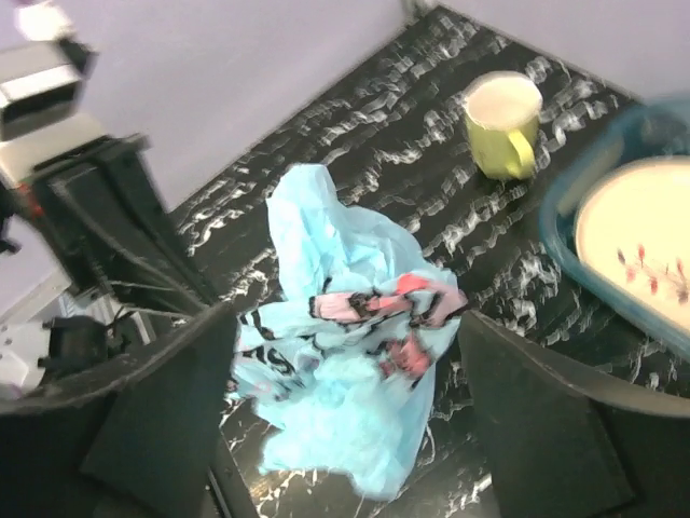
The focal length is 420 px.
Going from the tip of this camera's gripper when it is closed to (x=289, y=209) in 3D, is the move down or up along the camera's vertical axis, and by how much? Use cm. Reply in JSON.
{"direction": "up", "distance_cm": 4.8}

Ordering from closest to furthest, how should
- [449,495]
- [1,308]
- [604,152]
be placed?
[449,495] < [604,152] < [1,308]

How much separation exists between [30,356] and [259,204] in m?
0.367

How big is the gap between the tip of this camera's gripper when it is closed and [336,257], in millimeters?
84

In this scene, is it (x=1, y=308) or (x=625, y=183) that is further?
(x=1, y=308)

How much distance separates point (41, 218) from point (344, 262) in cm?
17.1

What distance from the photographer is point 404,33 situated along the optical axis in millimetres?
770

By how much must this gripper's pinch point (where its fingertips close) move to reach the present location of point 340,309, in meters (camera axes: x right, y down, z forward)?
(-0.003, 0.003, 0.057)

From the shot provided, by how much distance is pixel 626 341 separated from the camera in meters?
0.436

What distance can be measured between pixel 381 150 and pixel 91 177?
490mm

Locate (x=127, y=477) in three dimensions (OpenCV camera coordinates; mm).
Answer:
(-42, 40, 79)

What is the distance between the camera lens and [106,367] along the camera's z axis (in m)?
0.092

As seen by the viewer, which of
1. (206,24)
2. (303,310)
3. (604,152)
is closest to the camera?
(303,310)

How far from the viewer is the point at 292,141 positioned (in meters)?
0.734

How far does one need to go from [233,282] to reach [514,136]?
43.2 cm

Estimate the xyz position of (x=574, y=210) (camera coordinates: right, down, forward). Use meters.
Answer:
(0.259, -0.061, 0.482)

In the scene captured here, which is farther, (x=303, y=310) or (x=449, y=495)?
(x=449, y=495)

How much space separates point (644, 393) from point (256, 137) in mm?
777

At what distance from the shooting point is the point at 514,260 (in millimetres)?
514

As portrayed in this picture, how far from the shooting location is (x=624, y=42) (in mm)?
520

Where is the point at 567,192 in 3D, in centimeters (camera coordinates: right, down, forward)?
(23.3, -7.6, 44.7)

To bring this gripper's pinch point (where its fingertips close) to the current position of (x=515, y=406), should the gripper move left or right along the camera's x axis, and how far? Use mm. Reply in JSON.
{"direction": "right", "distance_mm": 41}

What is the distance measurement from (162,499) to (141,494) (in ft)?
0.036

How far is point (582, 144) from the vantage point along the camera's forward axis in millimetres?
556

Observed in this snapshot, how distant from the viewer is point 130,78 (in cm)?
63.9

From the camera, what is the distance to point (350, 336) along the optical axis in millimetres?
217

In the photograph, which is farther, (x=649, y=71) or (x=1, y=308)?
(x=1, y=308)
